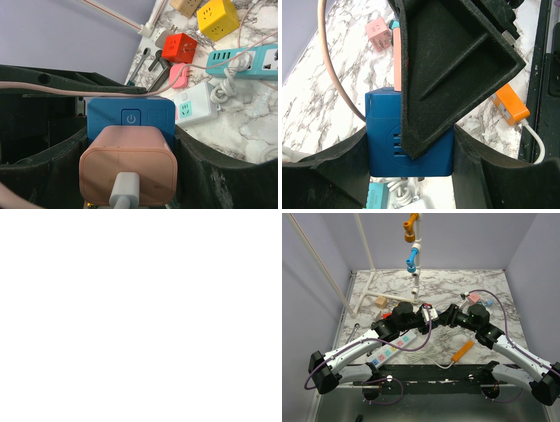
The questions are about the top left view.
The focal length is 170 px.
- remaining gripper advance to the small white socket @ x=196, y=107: 15.2cm
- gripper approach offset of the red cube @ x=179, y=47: 29.0cm
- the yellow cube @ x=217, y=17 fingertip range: 30.9cm
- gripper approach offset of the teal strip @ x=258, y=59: 15.4cm
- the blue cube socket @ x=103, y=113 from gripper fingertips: 4.3cm
